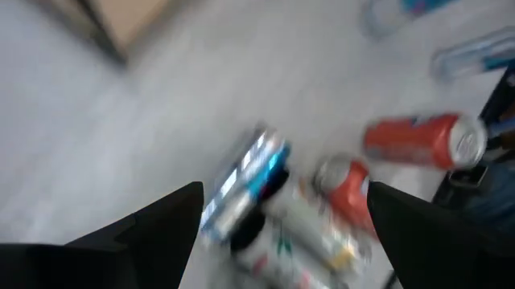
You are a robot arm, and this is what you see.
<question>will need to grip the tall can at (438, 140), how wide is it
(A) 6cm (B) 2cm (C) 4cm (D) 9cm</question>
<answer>A</answer>
